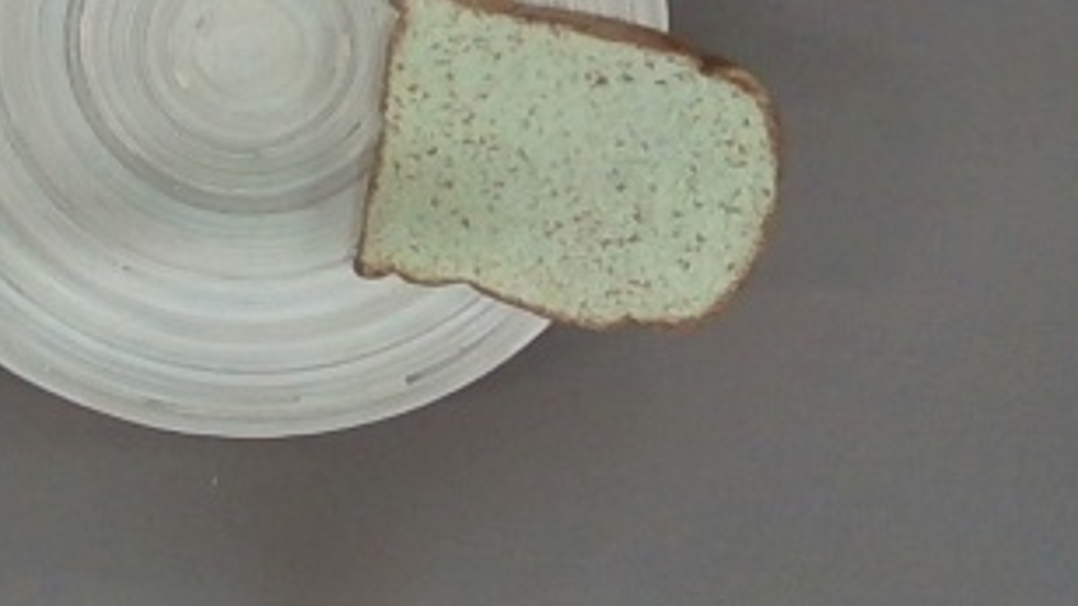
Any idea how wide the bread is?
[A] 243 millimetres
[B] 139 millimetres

B

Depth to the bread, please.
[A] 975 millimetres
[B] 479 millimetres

B

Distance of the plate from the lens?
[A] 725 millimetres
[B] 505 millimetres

B

